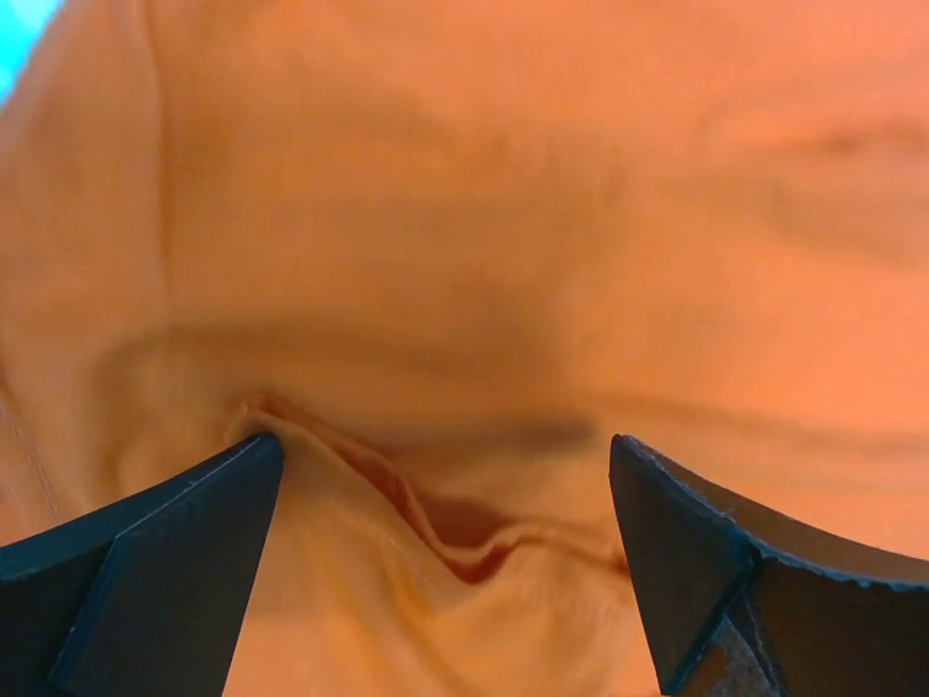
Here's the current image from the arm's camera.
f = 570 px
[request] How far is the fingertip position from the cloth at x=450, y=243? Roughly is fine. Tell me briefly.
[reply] The cloth lies roughly 5cm from the fingertips.
